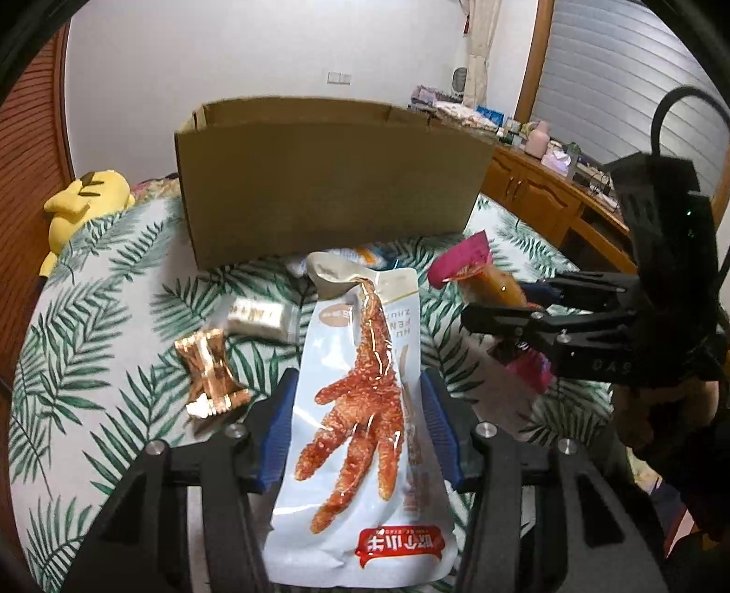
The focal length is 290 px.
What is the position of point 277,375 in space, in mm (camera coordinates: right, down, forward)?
(-54, 49, 166)

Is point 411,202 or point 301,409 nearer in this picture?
point 301,409

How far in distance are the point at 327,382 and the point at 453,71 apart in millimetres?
2716

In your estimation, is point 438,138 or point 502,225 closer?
point 438,138

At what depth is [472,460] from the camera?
0.067 metres

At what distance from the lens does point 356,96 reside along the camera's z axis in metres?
1.741

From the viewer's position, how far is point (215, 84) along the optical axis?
1.235m

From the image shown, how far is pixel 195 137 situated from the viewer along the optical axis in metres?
0.144

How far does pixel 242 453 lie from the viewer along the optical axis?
0.221 ft

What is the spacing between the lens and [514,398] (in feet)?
0.581

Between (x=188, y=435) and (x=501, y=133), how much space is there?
6.711 ft

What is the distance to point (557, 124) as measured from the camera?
1298 mm

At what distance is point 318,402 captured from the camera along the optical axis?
0.355ft

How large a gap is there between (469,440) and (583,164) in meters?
1.926

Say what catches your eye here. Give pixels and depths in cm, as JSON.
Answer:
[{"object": "candy", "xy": [211, 374], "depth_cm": 13.8}]

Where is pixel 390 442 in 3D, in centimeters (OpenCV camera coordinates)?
(1.0, 5.8, 10.2)

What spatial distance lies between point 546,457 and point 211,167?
0.780 ft

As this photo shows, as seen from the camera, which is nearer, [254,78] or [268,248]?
[268,248]
